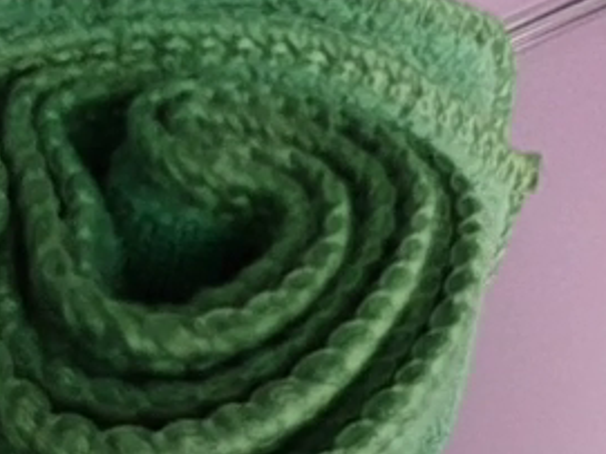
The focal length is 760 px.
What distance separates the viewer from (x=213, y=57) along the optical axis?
7.1 cm

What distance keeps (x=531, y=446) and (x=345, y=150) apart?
661 millimetres

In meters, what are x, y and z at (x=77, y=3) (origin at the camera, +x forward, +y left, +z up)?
(0.068, 0.021, 0.021)

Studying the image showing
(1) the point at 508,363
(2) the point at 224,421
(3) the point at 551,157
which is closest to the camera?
(2) the point at 224,421

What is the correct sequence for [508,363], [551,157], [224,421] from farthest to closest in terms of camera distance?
[551,157] > [508,363] > [224,421]

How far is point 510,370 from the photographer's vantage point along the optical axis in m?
0.696

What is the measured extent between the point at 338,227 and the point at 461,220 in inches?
0.49

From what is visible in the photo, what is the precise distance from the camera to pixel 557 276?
721 mm

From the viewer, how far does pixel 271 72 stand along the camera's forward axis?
7.1cm

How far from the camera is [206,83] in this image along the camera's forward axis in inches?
2.75

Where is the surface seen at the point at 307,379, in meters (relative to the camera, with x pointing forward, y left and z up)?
(0.061, 0.000, -0.012)

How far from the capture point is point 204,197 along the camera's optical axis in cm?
6.7

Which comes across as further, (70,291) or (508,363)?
(508,363)

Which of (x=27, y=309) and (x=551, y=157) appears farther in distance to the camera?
(x=551, y=157)

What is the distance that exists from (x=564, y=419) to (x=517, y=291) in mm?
133

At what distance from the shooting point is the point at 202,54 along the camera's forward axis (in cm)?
7.1

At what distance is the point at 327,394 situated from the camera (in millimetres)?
61

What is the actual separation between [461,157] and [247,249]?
0.023 meters

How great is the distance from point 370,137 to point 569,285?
2.281 feet

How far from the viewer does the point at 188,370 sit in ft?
0.196

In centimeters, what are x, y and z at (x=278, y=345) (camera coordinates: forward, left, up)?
(6.2, 0.2, -1.0)

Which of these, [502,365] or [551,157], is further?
[551,157]

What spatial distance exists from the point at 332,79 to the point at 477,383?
2.183 feet
